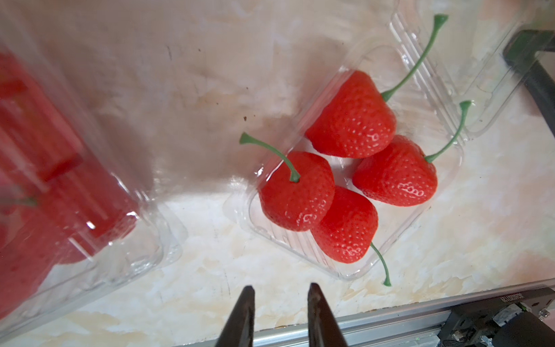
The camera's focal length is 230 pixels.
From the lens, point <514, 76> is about 15.4cm away.
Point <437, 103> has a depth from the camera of 14.6cm.
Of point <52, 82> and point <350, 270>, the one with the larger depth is point <350, 270>.
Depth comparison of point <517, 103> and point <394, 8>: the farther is point <517, 103>.
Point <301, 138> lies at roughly 12.9cm from the camera.
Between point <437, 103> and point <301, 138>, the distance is 9.4cm.
